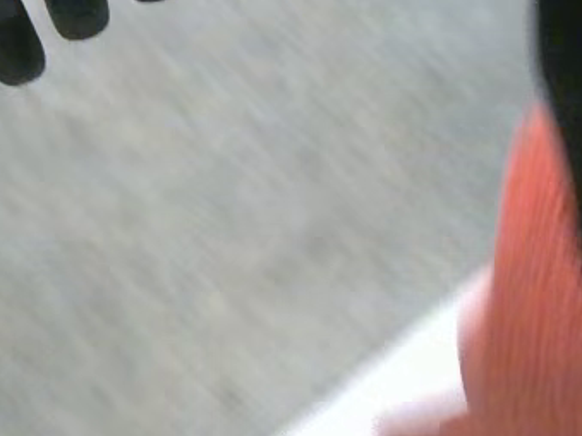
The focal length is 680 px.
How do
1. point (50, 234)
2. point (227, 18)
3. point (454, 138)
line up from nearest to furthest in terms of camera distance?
point (50, 234) → point (227, 18) → point (454, 138)

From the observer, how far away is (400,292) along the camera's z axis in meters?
0.85

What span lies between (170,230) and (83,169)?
0.361 ft

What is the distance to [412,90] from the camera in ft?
3.06

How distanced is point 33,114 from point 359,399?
44.9 cm

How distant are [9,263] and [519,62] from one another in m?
0.81

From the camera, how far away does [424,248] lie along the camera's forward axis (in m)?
0.89

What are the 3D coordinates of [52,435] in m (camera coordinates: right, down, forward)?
(-0.220, 0.201, 0.616)

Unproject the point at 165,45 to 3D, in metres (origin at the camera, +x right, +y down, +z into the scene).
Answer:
(-0.141, -0.194, 0.755)

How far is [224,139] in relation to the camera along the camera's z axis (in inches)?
30.22

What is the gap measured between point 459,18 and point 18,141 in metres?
0.67

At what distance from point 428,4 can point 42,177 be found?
0.61 m

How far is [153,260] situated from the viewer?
2.291 ft

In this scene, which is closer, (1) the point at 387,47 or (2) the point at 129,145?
(2) the point at 129,145

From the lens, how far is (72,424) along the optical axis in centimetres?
62.7

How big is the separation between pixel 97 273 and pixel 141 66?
235 millimetres

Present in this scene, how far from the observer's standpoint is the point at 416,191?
90.0cm

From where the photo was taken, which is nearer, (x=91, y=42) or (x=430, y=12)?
(x=91, y=42)

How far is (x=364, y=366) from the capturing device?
0.80 m

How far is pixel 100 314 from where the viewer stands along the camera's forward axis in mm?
660

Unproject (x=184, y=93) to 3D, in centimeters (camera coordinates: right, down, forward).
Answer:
(-12.0, -14.0, 75.4)

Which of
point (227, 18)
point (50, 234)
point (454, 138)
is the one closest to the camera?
point (50, 234)
